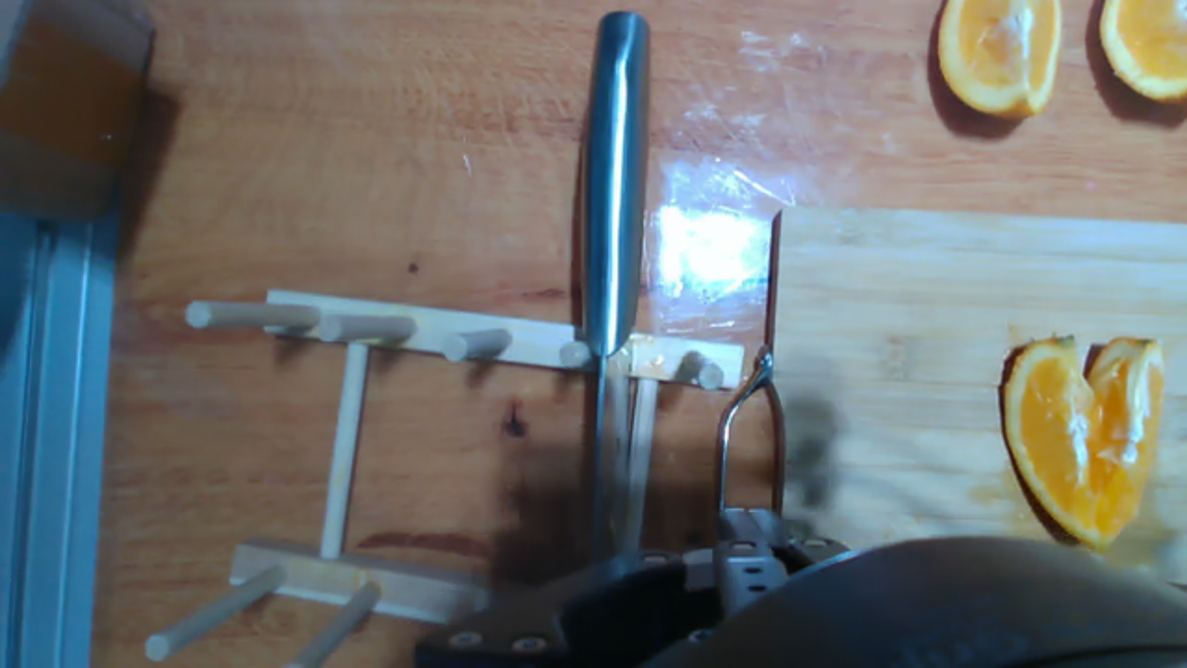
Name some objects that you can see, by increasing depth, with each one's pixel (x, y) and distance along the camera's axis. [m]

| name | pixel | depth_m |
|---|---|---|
| orange slice | [1084, 448] | 0.331 |
| orange slice | [998, 58] | 0.348 |
| wooden cutting board | [894, 331] | 0.362 |
| wooden rack with pegs | [362, 585] | 0.369 |

